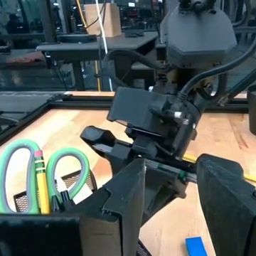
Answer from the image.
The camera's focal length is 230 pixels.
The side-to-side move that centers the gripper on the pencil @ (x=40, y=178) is 10.5 centimeters left.
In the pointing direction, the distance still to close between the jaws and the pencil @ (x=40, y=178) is 7.5 centimeters.
